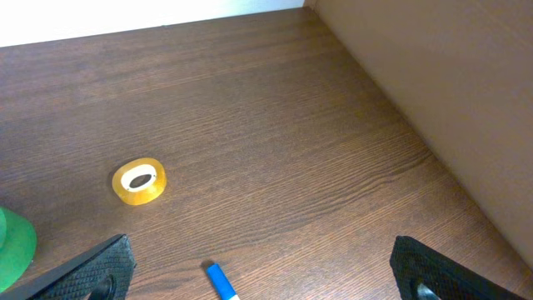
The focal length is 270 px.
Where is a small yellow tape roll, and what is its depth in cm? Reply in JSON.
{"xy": [136, 195], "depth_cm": 31.1}
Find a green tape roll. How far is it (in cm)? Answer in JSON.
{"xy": [17, 232], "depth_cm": 25.9}
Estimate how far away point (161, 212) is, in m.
0.319
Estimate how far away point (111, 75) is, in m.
0.413
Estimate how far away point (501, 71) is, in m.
0.337
